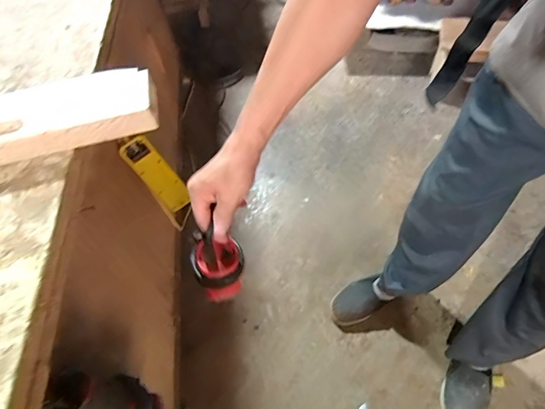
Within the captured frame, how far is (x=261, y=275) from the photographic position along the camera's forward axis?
1.189 meters

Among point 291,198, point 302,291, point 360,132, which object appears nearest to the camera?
point 302,291

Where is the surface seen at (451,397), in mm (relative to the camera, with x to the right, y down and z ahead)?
(442, 475, 910)

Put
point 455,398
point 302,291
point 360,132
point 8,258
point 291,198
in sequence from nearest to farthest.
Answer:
point 8,258 < point 455,398 < point 302,291 < point 291,198 < point 360,132

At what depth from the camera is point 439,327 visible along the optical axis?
1.040 m

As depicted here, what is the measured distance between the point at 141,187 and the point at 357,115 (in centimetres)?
106.3

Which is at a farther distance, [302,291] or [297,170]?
[297,170]

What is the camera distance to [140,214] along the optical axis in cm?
86.0

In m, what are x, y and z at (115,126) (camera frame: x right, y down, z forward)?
(-0.148, -0.074, 0.348)

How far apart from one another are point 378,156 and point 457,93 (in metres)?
0.640

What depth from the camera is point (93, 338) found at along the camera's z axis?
594 millimetres

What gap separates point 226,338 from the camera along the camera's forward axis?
1075mm

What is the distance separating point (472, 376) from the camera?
3.021ft

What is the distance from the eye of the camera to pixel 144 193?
33.96 inches

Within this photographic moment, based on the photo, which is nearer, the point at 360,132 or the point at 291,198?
the point at 291,198

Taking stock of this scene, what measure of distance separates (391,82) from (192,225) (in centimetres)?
114.4

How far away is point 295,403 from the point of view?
0.957 m

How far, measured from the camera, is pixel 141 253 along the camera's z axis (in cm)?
86.6

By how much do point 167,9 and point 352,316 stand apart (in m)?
1.715

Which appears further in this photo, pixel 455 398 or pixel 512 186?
pixel 455 398

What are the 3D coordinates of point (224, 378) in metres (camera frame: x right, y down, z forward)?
(-0.131, 0.480, 1.017)

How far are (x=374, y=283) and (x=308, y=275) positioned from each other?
0.215 m

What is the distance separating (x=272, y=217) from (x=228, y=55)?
1.163 metres
